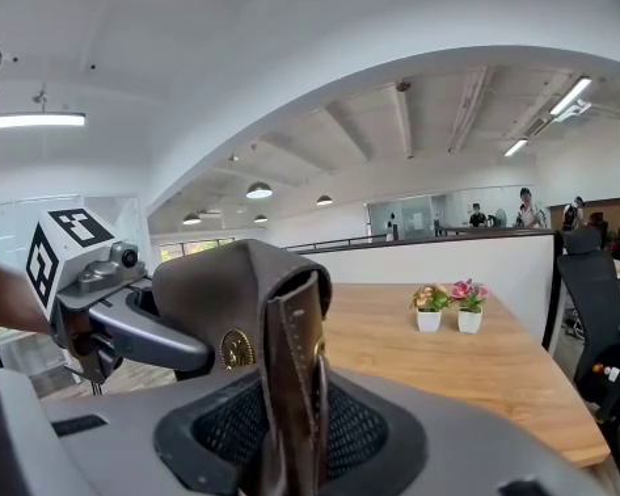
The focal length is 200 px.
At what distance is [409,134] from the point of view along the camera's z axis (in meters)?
4.35

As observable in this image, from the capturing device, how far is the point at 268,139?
13.041 ft

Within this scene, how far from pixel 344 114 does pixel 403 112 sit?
1.21 meters

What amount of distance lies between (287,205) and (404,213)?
376.8 centimetres

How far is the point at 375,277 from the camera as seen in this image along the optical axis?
1.20 metres

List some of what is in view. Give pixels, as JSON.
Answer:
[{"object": "brass stud", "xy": [231, 349]}]

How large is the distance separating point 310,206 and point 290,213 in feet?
2.27

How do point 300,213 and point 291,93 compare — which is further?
point 300,213

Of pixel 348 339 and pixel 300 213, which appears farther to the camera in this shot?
pixel 300 213

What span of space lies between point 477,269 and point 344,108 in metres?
3.99

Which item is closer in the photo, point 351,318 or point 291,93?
point 351,318

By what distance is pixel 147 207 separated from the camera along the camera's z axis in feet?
9.44

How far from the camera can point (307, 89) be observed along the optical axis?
1330mm

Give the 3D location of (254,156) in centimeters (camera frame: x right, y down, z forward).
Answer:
(-126.4, -215.5, 438.4)

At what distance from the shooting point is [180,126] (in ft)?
7.50

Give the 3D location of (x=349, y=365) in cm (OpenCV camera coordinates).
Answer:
(10.0, 28.7, 43.5)

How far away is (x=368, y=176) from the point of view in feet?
19.29

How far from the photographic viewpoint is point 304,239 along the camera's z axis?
6.69 meters
